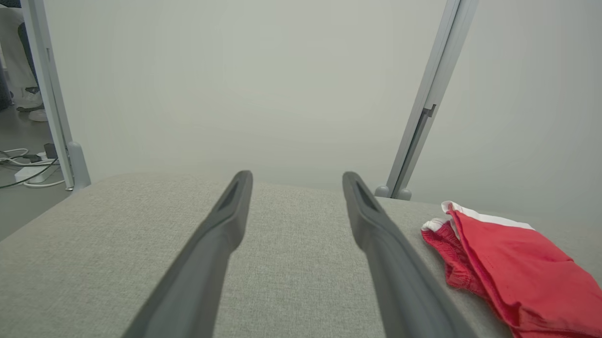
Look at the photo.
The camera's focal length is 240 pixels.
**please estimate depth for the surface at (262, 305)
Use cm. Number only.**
21.9

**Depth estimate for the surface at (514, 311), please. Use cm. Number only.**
20.3

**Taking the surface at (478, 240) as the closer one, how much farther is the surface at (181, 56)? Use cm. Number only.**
33.1

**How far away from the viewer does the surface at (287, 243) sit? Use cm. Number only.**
29.2

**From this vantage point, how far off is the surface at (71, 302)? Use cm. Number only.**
20.0

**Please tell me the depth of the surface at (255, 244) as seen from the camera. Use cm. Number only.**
28.4

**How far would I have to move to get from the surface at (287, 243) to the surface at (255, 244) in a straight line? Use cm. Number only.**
3.8

